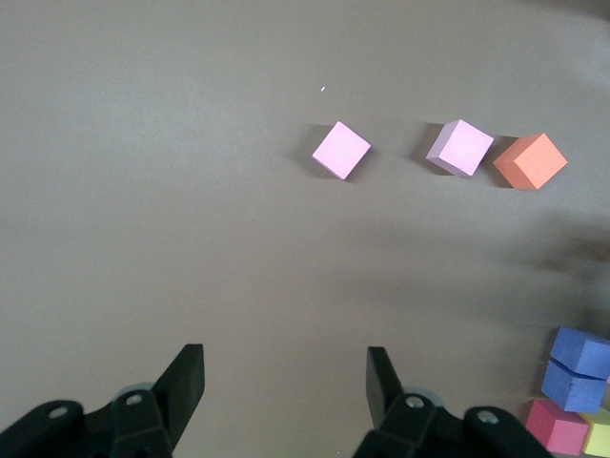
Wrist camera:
(1) What's the depth of the spot at pixel 342,335 in this frame (centimeters)? Roughly is fine. Digits only.
Solution: 65
(2) how far away is the spot at pixel 358,31 from the camera in this shot
Answer in centimeters. Roughly is fine. Digits only.
Solution: 57
(3) Estimate, in the real 3D scene, the distance from the spot at pixel 237,227 to the spot at pixel 550,384. Answer in centimeters. Roughly is fine. Digits only.
Solution: 62
(4) What is the direct line distance between the spot at pixel 277,334 and the spot at pixel 514,58 (centimeters)? Roughly is fine. Digits only.
Solution: 60
(5) How far away does the spot at pixel 237,227 sit from the point where this was shot (centimeters)? Roughly is fine. Digits only.
Solution: 62
